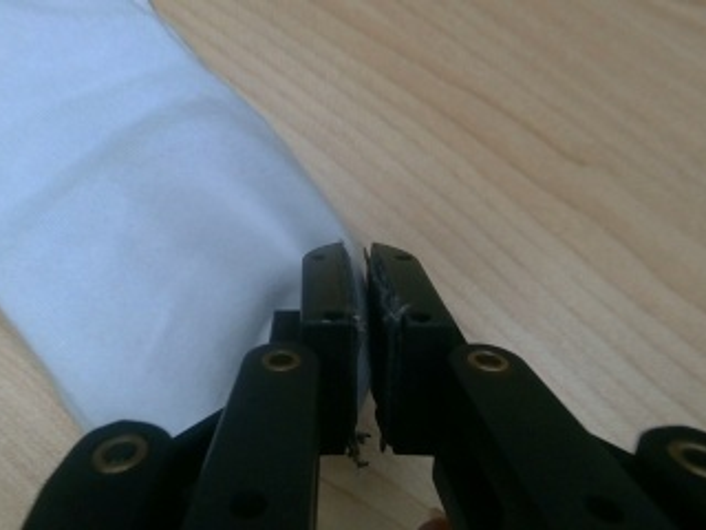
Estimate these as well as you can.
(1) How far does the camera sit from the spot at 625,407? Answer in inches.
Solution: Roughly 5.4 in.
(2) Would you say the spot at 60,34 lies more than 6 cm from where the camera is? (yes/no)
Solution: Yes.
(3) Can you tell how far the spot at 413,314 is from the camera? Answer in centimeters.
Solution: The depth is 7.9 cm.
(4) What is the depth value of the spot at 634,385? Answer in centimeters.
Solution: Looks like 13.9 cm.
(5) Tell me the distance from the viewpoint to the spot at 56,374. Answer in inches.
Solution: Estimated at 4.0 in.
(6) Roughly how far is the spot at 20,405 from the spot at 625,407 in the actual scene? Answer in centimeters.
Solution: Somewhere around 15.7 cm.
